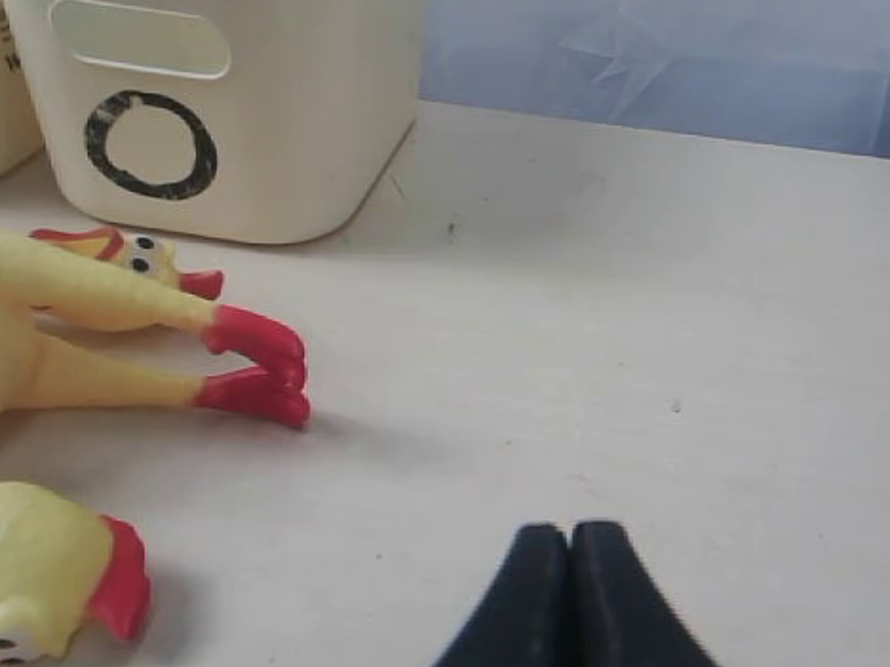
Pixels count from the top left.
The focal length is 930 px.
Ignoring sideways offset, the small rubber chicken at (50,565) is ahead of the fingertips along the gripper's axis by 14 cm.
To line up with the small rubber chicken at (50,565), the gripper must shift left.
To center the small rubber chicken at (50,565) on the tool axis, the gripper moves 15 cm to the left and 9 cm down.
